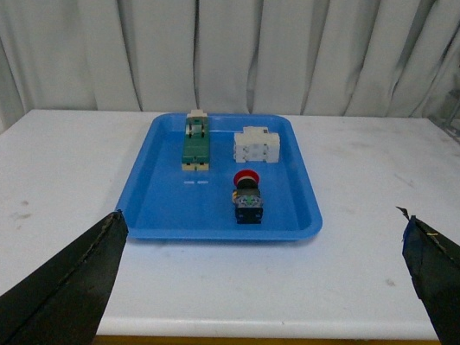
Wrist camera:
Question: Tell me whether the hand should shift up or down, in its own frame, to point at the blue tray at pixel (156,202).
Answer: Down

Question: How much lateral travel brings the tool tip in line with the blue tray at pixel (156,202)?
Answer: Left: 111 millimeters

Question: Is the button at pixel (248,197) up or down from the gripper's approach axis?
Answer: Down

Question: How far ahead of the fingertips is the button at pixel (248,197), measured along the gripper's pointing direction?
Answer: 286 millimeters

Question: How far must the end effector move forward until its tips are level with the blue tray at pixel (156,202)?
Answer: 308 millimeters

